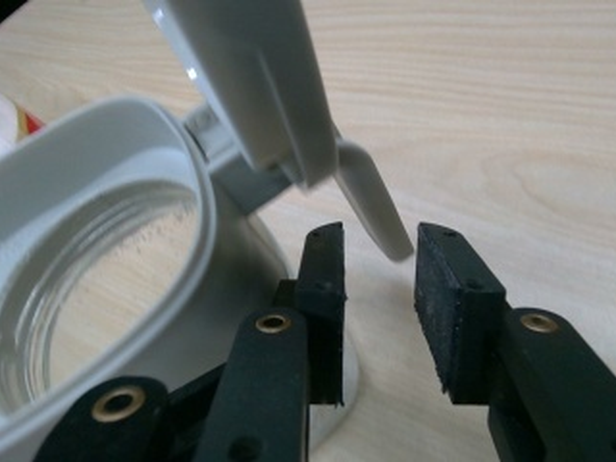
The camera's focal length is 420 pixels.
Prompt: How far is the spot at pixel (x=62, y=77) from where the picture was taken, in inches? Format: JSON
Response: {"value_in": 14.9}

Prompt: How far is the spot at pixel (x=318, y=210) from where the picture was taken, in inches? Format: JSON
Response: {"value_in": 7.9}

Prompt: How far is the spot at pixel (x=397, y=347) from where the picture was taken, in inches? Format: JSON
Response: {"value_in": 6.1}

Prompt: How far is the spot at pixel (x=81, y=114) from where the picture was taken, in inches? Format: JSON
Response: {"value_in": 4.2}

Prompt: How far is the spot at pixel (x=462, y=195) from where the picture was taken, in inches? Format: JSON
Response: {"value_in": 7.0}

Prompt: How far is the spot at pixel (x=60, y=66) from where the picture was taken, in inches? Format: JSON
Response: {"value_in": 15.5}

